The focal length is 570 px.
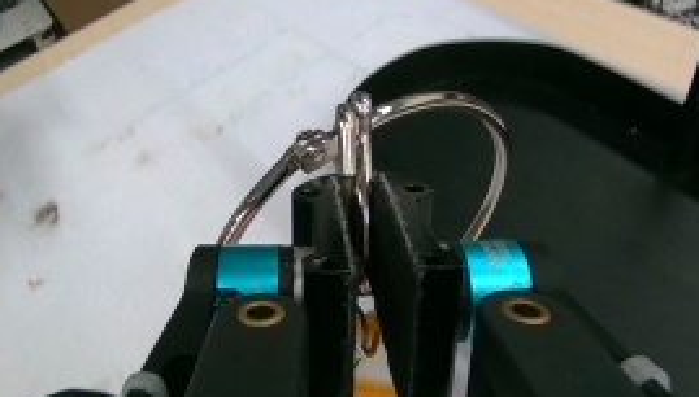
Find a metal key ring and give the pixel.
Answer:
(370,136)

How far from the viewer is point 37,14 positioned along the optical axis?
1776mm

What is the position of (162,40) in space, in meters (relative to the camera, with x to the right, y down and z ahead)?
(-0.163, -0.138, 0.479)

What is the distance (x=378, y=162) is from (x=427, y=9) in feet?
0.54

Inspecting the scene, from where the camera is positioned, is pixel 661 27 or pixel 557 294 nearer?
pixel 557 294

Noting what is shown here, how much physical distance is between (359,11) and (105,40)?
234 millimetres

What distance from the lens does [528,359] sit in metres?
0.06

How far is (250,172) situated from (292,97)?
0.240ft

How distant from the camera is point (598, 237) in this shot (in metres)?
0.28

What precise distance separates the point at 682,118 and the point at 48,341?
0.34m

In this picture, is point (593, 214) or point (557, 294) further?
point (593, 214)

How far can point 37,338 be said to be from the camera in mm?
295

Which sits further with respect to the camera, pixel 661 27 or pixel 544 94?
pixel 661 27

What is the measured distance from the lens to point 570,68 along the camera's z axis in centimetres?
33.2

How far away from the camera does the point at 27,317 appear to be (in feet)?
1.00

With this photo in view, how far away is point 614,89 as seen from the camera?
0.32 metres

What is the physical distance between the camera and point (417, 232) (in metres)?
0.09

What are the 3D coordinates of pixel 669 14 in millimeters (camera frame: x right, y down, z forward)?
(745, -434, 1393)
